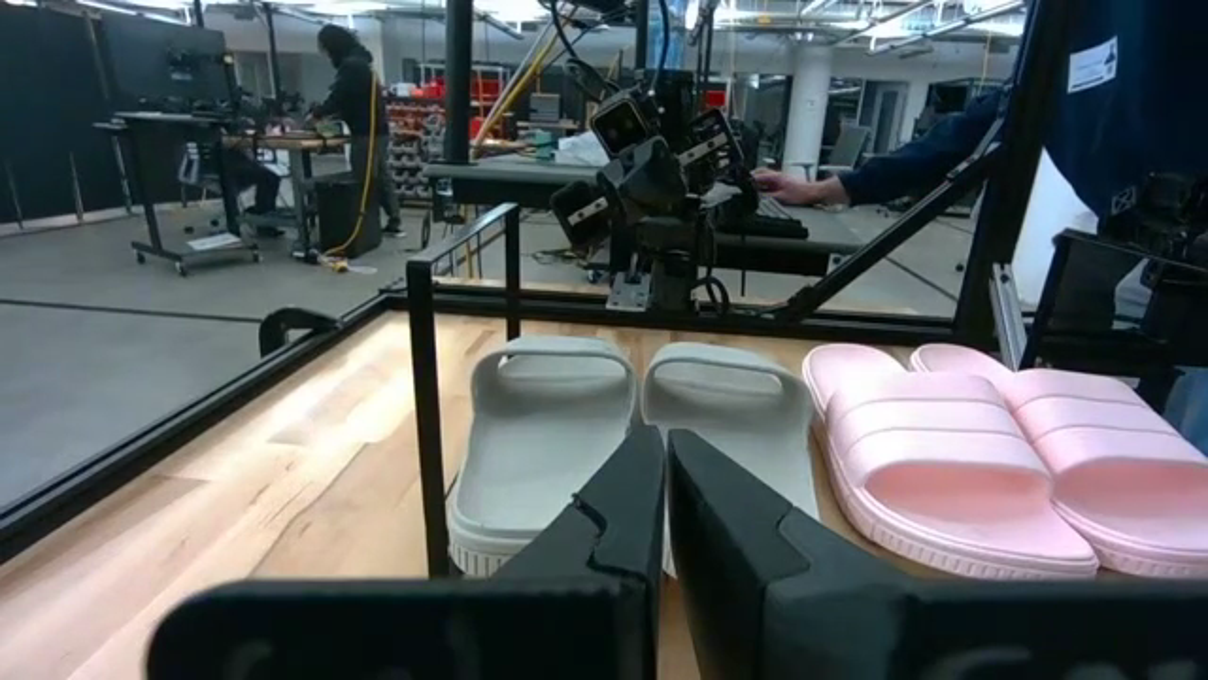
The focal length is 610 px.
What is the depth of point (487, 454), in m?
0.33
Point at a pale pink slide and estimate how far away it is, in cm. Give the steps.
Pixel: (940, 480)
Edge pixels: (854, 524), (1014, 425)
Span in the image = sqrt((1014 - 854)**2 + (524 - 425)**2) = 188 px
Physical span ~ 10.1 cm
Distance = focal length * physical span / span in the image = 610 * 10.1 / 188 = 32.8 cm
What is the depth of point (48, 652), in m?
0.31
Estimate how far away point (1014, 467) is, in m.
0.30
